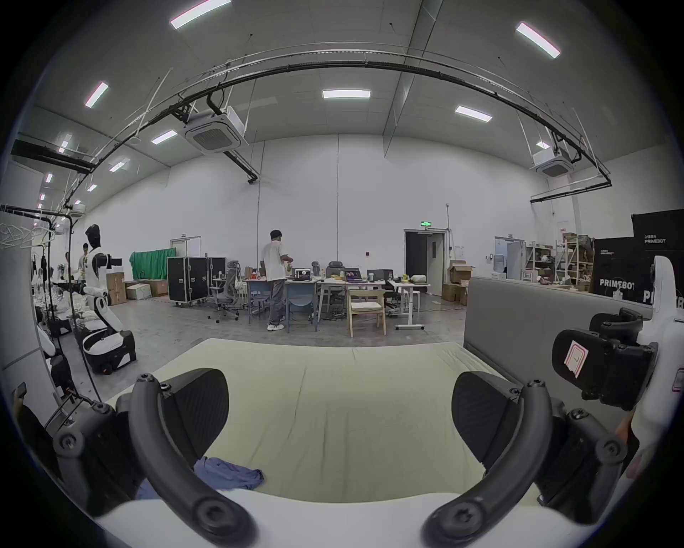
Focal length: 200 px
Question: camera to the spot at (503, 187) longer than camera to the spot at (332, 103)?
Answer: yes

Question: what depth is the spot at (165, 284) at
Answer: 5.45 m

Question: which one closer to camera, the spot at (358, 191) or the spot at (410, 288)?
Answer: the spot at (410, 288)

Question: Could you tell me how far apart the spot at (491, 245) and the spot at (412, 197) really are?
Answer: 3.46 m

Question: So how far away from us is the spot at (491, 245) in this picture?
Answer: 5.98 m

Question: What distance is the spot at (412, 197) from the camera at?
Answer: 5.90 m

